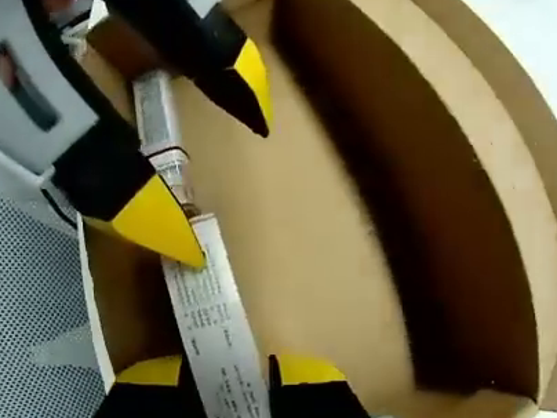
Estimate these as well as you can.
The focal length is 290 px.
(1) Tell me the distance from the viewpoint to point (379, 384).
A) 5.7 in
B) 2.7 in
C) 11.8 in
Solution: A
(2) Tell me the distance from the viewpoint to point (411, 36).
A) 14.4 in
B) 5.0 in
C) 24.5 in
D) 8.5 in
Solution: B
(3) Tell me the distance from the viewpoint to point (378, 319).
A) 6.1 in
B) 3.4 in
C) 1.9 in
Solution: A
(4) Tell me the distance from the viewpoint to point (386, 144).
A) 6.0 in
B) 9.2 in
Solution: A
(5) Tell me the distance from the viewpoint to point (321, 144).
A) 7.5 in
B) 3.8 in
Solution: A
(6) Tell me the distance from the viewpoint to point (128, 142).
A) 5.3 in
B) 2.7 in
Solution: B
